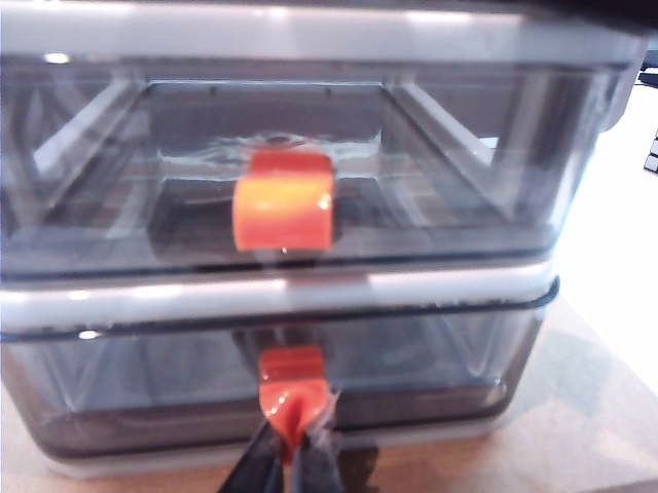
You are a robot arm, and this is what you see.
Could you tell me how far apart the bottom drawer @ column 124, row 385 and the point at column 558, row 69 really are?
11.3 cm.
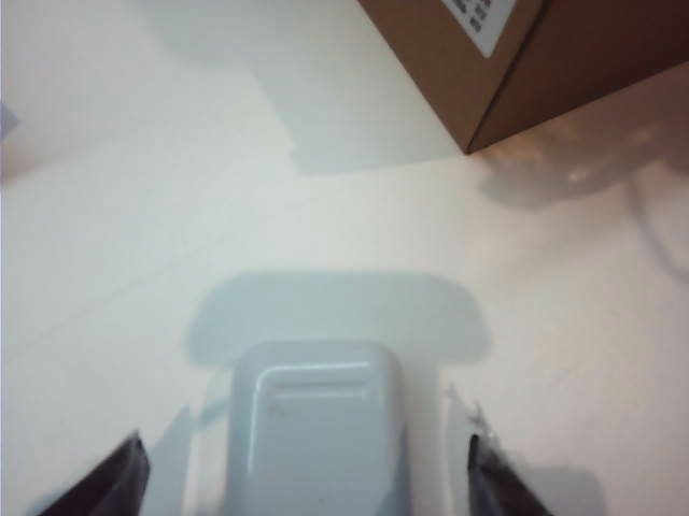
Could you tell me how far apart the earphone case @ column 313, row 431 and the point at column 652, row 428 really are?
10.1 cm.
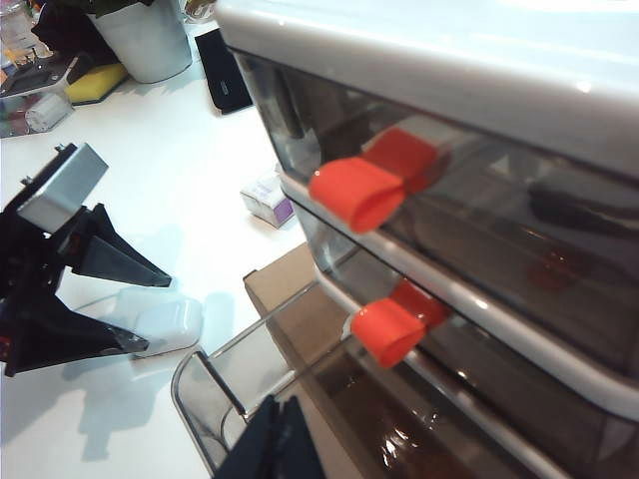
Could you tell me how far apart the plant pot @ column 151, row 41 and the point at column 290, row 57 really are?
82.3 cm.
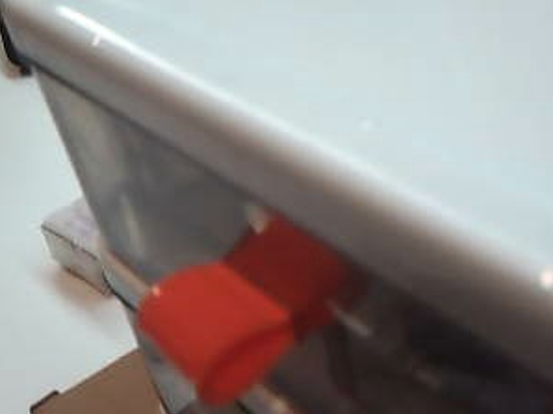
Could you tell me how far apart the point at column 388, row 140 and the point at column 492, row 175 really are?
1.1 cm.
